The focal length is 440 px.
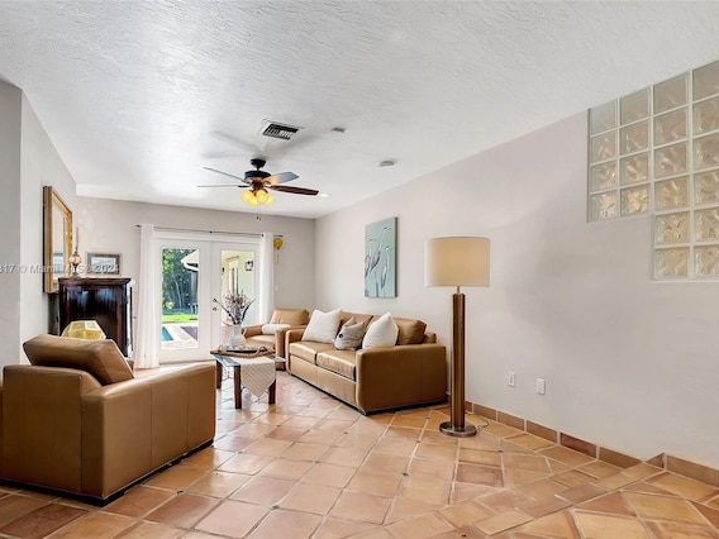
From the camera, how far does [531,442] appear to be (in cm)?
326

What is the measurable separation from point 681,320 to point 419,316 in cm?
265

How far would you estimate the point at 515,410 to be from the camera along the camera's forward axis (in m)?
3.59

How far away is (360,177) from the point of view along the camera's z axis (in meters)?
4.90

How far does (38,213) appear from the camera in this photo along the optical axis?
128 inches

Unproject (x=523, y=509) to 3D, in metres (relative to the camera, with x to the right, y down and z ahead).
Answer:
(0.82, 1.20, 2.17)

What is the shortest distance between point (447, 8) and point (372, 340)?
308 centimetres

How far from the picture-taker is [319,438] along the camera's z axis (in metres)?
3.40

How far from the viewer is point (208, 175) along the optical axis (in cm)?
483

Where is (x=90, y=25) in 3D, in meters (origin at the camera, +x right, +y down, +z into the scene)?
(-1.27, -1.15, 2.06)

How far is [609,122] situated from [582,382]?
1.80 metres

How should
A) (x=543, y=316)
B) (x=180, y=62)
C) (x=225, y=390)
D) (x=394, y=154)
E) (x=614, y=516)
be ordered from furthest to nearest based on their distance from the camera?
(x=225, y=390)
(x=394, y=154)
(x=543, y=316)
(x=180, y=62)
(x=614, y=516)

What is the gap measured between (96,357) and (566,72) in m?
3.13

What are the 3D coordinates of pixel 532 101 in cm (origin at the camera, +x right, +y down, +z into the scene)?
(115, -112, 291)

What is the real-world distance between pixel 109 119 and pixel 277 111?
1.29m

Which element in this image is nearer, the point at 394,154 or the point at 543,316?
the point at 543,316

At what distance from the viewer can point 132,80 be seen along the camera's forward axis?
8.56 feet

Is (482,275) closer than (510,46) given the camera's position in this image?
No

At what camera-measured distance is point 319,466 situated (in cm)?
286

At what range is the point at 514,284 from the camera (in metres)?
3.63

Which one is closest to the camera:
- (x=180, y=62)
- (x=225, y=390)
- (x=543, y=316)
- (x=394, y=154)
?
(x=180, y=62)

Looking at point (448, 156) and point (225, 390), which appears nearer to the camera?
point (448, 156)

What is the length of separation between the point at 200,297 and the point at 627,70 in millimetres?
6099
